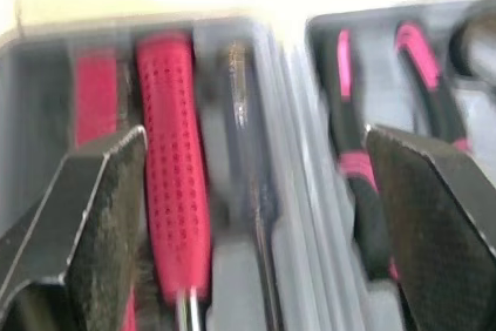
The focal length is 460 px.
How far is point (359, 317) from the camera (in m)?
0.152
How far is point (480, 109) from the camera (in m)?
0.186
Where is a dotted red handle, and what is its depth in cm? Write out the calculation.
Position in the image: (177, 195)
Edge pixels: (159, 36), (186, 290)
Size in the image = √((186 - 159)² + (290 - 36)²) = 255 px
Real size ≈ 10.1 cm
Depth = focal length · real size / size in the image = 460 · 10.1 / 255 = 18.2 cm
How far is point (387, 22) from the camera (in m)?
0.196
